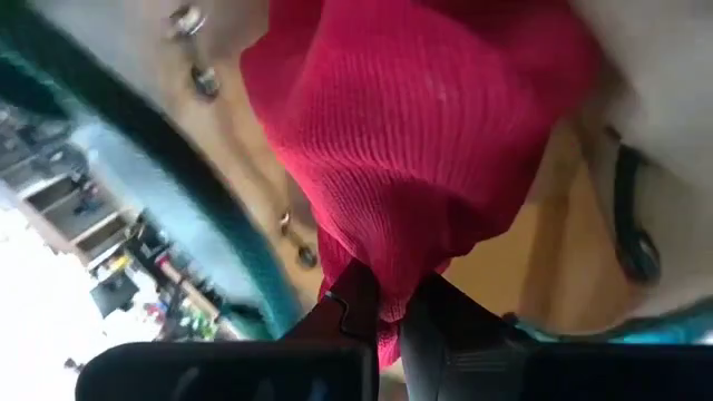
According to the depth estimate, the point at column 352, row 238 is 3.7 in from the camera.
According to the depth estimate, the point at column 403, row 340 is 3.6 in from the camera.
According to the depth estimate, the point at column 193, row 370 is 1.4 in from the camera.
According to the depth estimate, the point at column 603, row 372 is 1.4 in from the camera.
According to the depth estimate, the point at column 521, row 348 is 1.5 in from the camera.
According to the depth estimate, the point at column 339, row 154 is 3.5 in from the camera.
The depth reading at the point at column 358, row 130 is 3.5 in.
